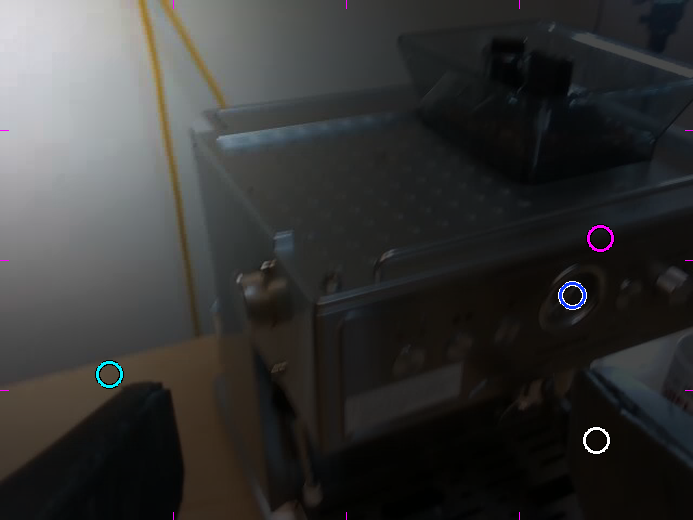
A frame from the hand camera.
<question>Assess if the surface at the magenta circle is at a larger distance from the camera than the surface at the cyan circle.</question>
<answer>no</answer>
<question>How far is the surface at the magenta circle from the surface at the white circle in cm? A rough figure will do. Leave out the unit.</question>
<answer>25</answer>
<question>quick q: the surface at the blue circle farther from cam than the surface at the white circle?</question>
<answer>yes</answer>
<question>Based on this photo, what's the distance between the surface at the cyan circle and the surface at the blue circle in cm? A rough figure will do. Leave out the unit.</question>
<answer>54</answer>
